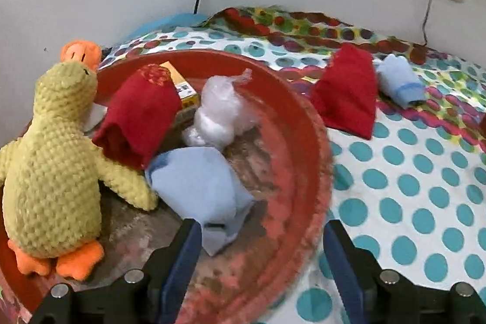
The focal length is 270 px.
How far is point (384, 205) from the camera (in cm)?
20.2
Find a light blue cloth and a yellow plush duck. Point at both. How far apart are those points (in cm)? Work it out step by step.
Light blue cloth: pixel (201, 187), depth ≈ 16.9 cm
Yellow plush duck: pixel (52, 156), depth ≈ 15.1 cm
Difference across the image ≈ 11.5 cm
Depth difference = 16.9 - 15.1 = 1.8 cm
Straight-line distance = sqrt(difference across the image^2 + depth difference^2) = sqrt(11.5^2 + 1.8^2) = 11.6 cm
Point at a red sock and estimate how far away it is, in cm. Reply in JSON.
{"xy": [140, 117], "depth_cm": 17.8}
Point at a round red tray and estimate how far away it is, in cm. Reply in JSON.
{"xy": [309, 156], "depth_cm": 21.5}
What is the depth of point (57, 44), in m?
0.47
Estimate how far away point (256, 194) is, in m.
0.21
